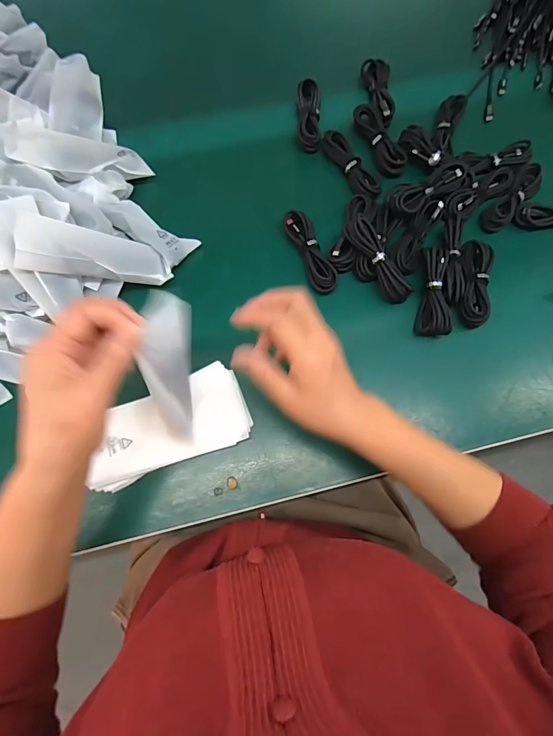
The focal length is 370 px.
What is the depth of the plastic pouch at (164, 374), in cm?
31.8
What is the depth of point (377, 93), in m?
0.51
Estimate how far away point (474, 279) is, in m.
0.43
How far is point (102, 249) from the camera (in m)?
0.37
